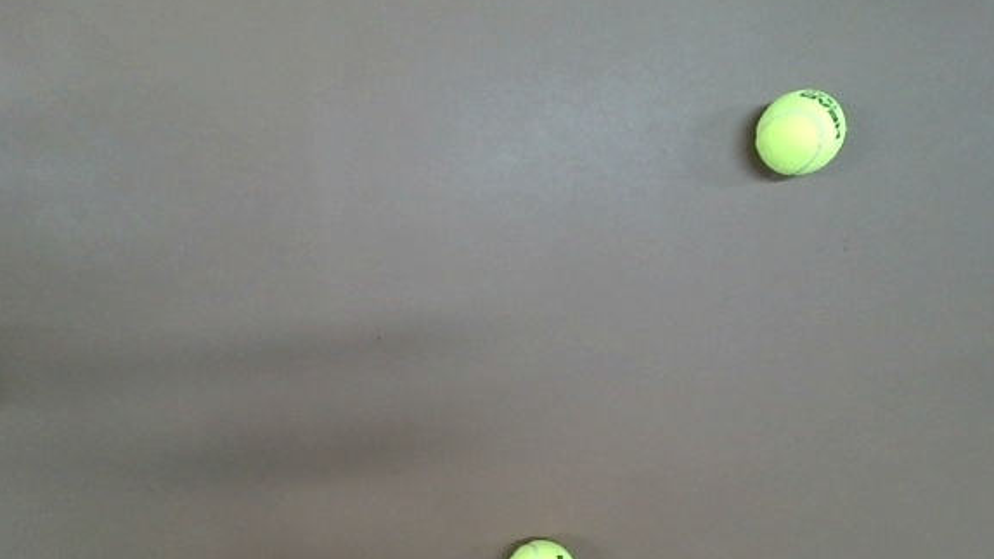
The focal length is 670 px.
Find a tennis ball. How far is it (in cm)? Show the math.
Location: (799, 132)
Endpoints: (772, 103), (828, 160)
Size in pixels = √((828 − 772)² + (160 − 103)²) = 80 px
True size ≈ 6.4 cm
Distance = focal length × true size / size in pixels = 670 × 6.4 / 80 = 53.6 cm
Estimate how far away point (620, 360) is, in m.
0.63
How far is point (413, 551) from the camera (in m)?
0.68
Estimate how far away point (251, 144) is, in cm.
59.3
